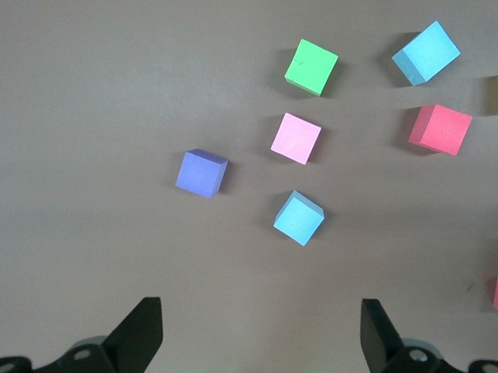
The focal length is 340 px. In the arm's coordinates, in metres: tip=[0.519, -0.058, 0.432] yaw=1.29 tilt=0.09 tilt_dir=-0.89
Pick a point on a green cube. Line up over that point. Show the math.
Green cube: pixel (311, 66)
Spot straight below the gripper: (289, 185)
Gap right in the picture ~ 0.039 m
Gap up in the picture ~ 0.187 m
Picture right, in the arm's axes = (cos(yaw), sin(yaw)) = (cos(1.29), sin(1.29)) = (0.277, 0.961)
Picture up, in the arm's axes = (-sin(yaw), cos(yaw)) = (-0.961, 0.277)
Move = gap right * picture right + gap up * picture up = 0.039 * (0.277, 0.961) + 0.187 * (-0.961, 0.277) = (-0.169, 0.089) m
Goal = tip + move = (0.519, -0.058) + (-0.169, 0.089) = (0.350, 0.031) m
Distance to move = sqrt((-0.169)**2 + 0.089**2) = 0.191 m
Already lined up (within 0.02 m)? 0.191 >= 0.02, so no
